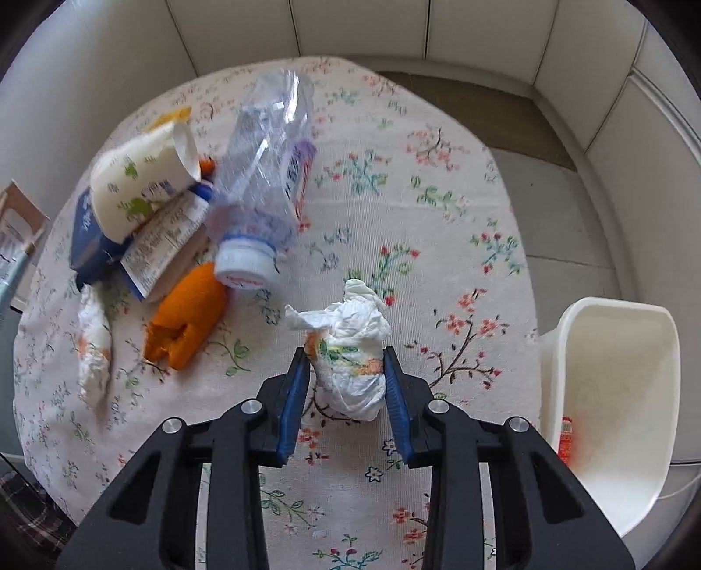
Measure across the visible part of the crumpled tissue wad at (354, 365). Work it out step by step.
True size ≈ 5.3 cm
Opposite edges: (332, 303), (374, 419)
Size in pixels = sqrt((374 - 332)^2 + (419 - 303)^2) = 123 px
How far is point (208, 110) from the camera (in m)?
0.235
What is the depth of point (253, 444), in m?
0.064
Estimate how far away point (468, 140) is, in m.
0.196
